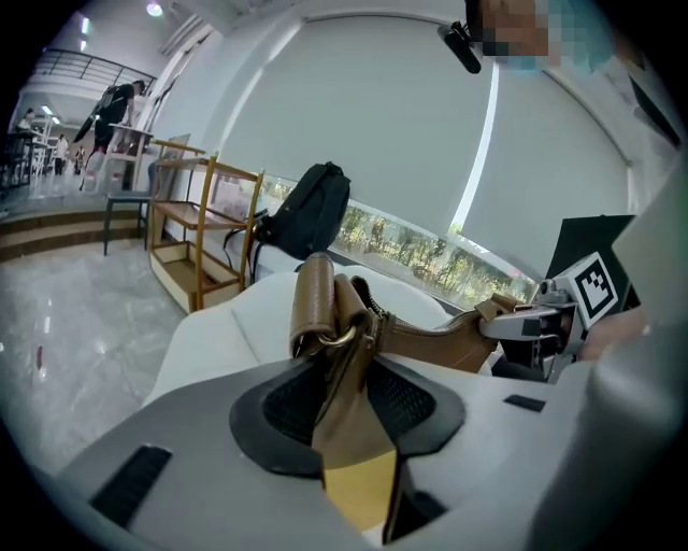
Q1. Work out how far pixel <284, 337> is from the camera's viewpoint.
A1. Depth: 396 millimeters.

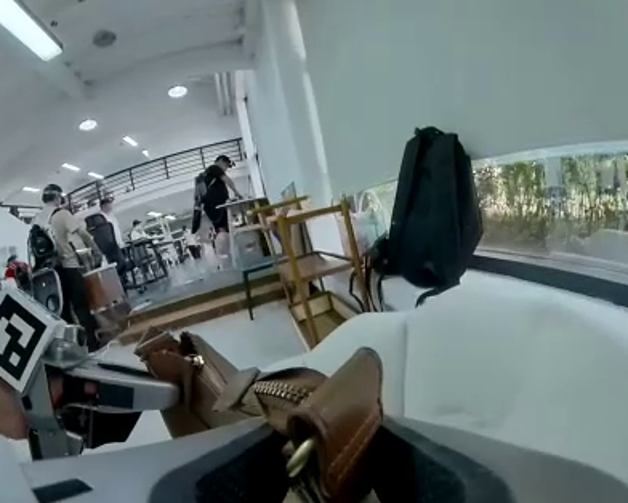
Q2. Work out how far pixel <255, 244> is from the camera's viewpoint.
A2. Depth: 3133 millimeters.

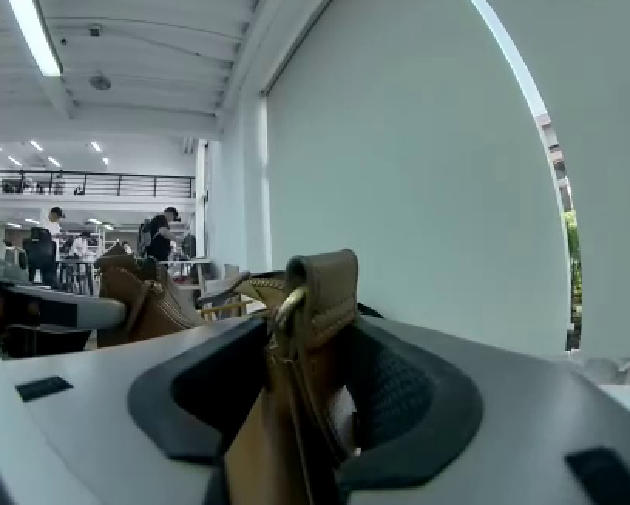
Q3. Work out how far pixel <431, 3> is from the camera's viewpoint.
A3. Depth: 468 millimeters.

